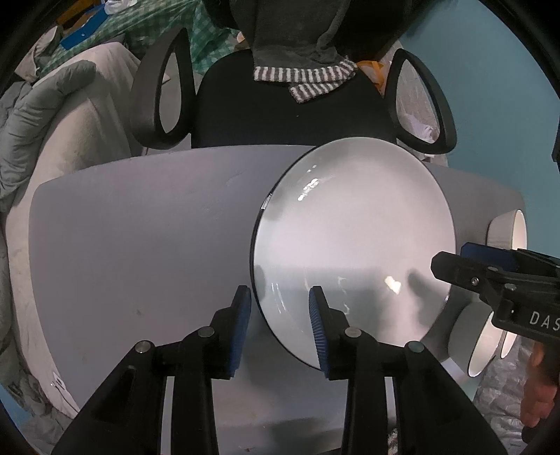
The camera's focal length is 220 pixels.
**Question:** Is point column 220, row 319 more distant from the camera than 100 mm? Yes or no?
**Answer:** No.

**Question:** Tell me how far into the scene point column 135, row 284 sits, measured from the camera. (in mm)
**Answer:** 152

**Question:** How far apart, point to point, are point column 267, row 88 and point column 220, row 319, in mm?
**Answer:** 474

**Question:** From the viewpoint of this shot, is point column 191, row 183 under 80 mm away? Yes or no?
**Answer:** No.

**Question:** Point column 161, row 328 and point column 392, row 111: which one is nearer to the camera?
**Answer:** point column 161, row 328

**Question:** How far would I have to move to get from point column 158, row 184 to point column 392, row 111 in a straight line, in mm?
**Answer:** 557

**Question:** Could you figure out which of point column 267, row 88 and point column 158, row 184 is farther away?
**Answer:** point column 267, row 88

